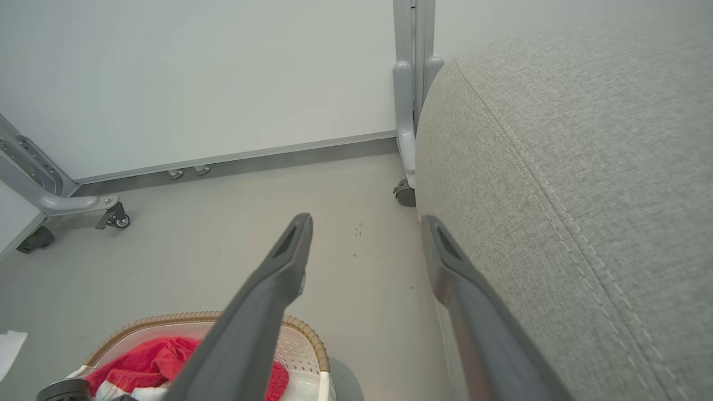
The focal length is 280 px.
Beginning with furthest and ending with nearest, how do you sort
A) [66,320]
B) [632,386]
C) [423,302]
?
1. [66,320]
2. [423,302]
3. [632,386]

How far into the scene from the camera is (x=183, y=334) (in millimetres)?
336

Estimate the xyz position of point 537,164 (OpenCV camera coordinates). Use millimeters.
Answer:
(111, -22, 165)

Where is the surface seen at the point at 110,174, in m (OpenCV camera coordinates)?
(-0.697, -0.072, 0.753)

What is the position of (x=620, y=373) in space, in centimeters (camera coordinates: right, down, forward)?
(10.0, 6.6, 9.7)

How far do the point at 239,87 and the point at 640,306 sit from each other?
68.7cm

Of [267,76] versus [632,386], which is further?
[267,76]

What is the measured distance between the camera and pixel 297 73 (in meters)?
0.585

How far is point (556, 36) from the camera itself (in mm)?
245

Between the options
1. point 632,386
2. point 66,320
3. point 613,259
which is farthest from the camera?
point 66,320

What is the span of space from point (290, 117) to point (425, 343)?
54.9 centimetres

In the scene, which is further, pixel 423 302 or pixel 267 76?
pixel 267 76

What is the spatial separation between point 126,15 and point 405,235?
0.683m

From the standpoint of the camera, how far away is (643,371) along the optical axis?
0.302 feet

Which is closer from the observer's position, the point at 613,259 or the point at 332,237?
the point at 613,259

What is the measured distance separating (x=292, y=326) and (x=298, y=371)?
0.425 feet

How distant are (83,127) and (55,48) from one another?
193 mm

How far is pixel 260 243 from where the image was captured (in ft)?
1.942

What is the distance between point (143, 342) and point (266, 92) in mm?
509

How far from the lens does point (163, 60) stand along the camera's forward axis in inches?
21.78

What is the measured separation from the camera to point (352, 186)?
67.0 centimetres

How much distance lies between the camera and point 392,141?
772 mm

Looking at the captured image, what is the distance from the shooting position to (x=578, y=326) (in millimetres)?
115
